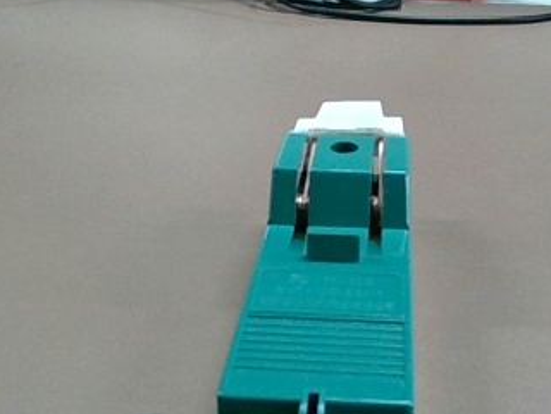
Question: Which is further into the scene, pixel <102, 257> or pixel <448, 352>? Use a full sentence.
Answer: Looking at pixel <102, 257> and pixel <448, 352>, the one further back is pixel <102, 257>.

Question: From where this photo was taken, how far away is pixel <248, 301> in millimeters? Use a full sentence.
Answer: Relative to the camera, pixel <248, 301> sits at a depth of 172 millimetres.

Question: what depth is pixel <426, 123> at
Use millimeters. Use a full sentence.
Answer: From the lens, pixel <426, 123> is about 347 millimetres away.

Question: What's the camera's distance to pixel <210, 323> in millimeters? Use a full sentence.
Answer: In camera coordinates, pixel <210, 323> has a depth of 211 millimetres.

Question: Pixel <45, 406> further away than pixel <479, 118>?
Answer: No.

